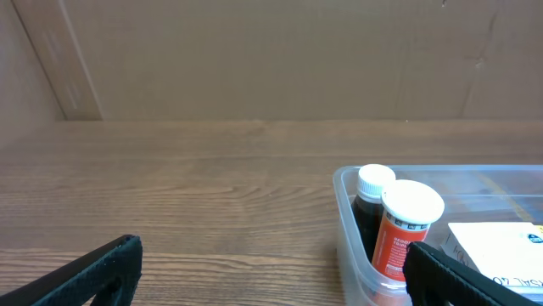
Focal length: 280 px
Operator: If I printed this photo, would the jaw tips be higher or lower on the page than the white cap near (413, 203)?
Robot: In the photo, the jaw tips appear lower than the white cap near (413, 203).
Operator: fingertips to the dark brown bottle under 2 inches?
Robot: No.
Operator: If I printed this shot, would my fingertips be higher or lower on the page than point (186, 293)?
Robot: In the shot, the fingertips appear higher than point (186, 293).
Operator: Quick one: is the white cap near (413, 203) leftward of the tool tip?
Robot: No.
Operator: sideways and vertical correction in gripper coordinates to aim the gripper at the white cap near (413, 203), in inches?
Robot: You'd move 3.2 inches to the right and 0.9 inches down.
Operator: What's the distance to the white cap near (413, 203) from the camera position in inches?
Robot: 6.2 inches from the camera.
